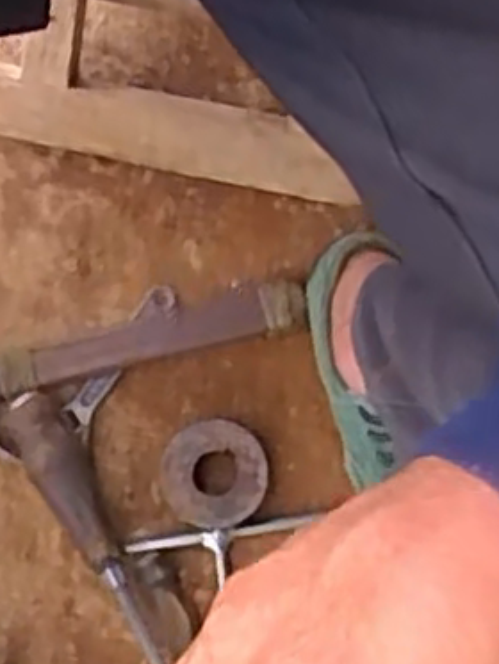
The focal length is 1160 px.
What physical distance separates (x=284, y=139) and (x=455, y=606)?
23.17 inches

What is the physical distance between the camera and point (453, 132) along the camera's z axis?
403mm

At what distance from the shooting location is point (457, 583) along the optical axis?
0.738ft

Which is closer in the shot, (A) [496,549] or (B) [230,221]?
(A) [496,549]

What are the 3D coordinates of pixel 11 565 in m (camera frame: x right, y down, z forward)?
(-0.150, 0.146, 0.755)

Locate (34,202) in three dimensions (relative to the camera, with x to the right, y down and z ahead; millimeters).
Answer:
(-149, -91, 807)

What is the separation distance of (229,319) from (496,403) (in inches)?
21.57

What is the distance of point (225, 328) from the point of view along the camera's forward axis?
78.9cm

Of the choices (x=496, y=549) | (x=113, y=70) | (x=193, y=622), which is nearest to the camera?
(x=496, y=549)

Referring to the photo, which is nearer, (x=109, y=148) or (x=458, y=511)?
(x=458, y=511)

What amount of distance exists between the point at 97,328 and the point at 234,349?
9.4 cm

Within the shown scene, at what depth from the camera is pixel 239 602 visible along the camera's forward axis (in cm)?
25.7

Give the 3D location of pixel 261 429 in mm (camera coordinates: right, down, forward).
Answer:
(8, 64, 782)

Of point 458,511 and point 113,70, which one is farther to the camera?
point 113,70

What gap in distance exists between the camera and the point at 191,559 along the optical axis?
29.85 inches

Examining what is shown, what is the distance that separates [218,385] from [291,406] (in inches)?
2.01

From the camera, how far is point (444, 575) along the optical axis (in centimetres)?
22.6

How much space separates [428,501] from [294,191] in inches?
22.99

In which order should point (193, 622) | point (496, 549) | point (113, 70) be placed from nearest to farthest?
point (496, 549) → point (193, 622) → point (113, 70)

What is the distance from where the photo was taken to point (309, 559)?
24.4 cm

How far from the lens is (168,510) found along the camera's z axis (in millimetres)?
765

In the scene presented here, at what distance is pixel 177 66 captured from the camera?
830 mm

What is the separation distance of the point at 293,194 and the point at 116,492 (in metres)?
0.234
